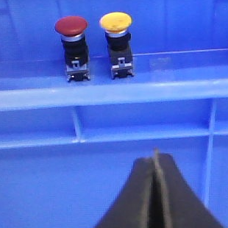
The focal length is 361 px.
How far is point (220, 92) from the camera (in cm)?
16.8
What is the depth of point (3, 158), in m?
0.194
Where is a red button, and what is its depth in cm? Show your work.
Location: (72, 26)
Edges: (55, 26), (87, 26)
Size in the image = 87 - 55 = 32 px
Physical size ≈ 3.8 cm
Depth = focal length * physical size / size in the image = 361 * 3.8 / 32 = 42.9 cm
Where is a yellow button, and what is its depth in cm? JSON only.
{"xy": [116, 23], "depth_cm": 43.6}
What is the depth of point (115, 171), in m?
0.206
